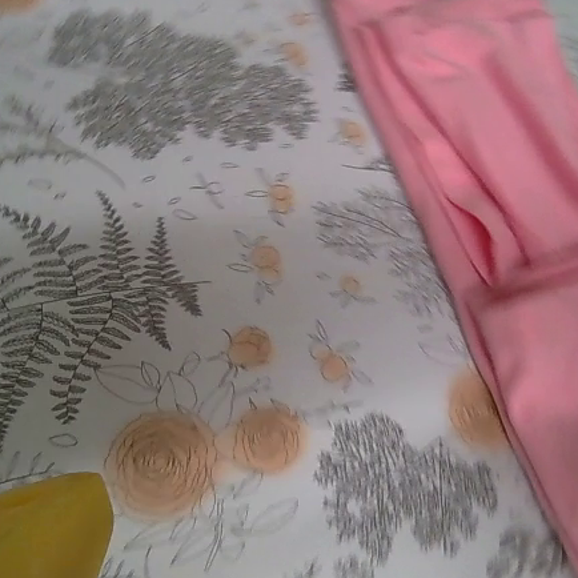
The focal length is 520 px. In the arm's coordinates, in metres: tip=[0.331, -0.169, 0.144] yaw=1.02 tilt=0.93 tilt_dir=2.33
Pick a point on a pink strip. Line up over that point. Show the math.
Pink strip: at (553, 249)
Going straight down, the gripper lands at: (259, 520)
Error right in the image ≈ 0.144 m
Error up in the image ≈ 0.136 m
Image right, in the arm's axes = (cos(yaw), sin(yaw)) = (cos(1.02), sin(1.02)) = (0.523, 0.852)
Image up, in the arm's axes = (-sin(yaw), cos(yaw)) = (-0.852, 0.523)
Move = error right · image right + error up · image up = 0.144 · (0.523, 0.852) + 0.136 · (-0.852, 0.523) = (-0.041, 0.194) m
Goal = tip + move = (0.331, -0.169) + (-0.041, 0.194) = (0.290, 0.025) m
Distance to move = √((-0.041)² + 0.194²) = 0.198 m
Lined up to begin with (within 0.02 m)? 0.198 ≥ 0.02, so no
